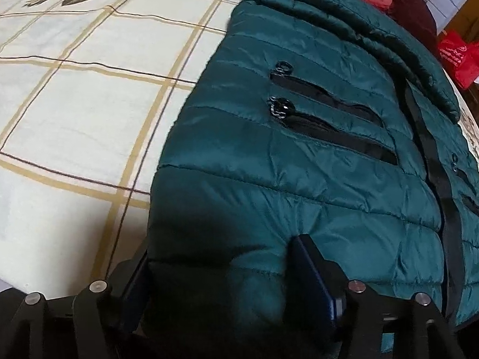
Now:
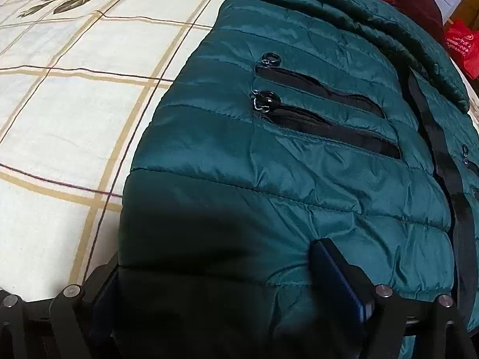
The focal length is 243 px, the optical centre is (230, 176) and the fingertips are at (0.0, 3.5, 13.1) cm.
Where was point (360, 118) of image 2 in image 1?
[363, 126]
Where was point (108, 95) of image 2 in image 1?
[126, 92]
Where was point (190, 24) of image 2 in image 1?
[202, 26]
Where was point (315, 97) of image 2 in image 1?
[323, 106]
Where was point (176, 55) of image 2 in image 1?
[192, 56]
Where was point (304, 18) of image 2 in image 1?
[311, 28]
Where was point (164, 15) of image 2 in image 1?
[176, 15]
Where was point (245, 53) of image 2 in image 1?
[261, 61]
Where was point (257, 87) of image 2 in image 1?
[273, 94]
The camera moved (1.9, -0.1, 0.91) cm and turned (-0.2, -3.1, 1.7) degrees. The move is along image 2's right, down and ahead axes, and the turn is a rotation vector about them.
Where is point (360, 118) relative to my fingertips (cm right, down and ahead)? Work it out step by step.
In image 1: (363, 126)
Lens distortion: too large to triangulate
Depth by eye ≈ 15.5 cm
Right of the camera ≈ 9.5 cm
Down from the camera ≈ -4.2 cm
From the fingertips = (right, down, depth) − fingertips = (9.5, -4.2, 15.5) − (0.0, 3.5, 13.1) = (9.5, -7.7, 2.4) cm
Would the fingertips close on that exact spot? no
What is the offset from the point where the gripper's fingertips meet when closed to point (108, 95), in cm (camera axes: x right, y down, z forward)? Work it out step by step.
In image 1: (126, 92)
Lens distortion: too large to triangulate
Depth by eye ≈ 15.4 cm
Right of the camera ≈ -8.8 cm
Down from the camera ≈ -5.9 cm
From the fingertips = (right, down, depth) − fingertips = (-8.8, -5.9, 15.4) − (0.0, 3.5, 13.1) = (-8.8, -9.4, 2.3) cm
Would the fingertips close on that exact spot? no
